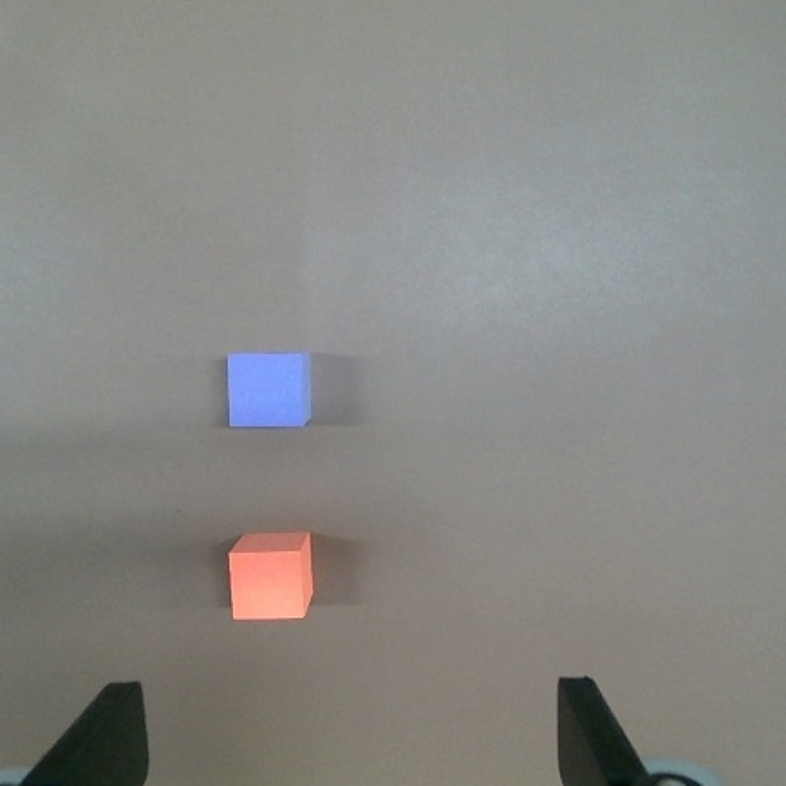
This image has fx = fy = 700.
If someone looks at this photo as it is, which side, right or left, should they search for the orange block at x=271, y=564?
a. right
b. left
b. left
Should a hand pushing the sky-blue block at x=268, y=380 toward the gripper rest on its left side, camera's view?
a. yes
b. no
a. yes
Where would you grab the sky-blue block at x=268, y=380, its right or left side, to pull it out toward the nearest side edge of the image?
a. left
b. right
a. left
